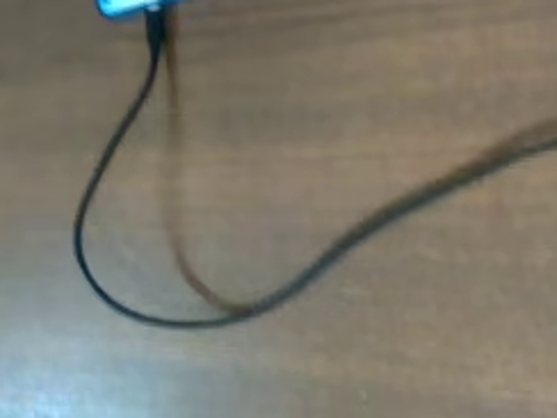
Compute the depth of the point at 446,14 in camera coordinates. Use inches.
13.4 inches
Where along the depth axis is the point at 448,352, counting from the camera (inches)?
13.1 inches
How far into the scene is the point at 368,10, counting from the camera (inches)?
14.1 inches
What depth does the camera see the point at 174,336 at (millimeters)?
400 millimeters
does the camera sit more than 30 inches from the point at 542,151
no
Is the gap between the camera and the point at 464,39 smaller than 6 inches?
no
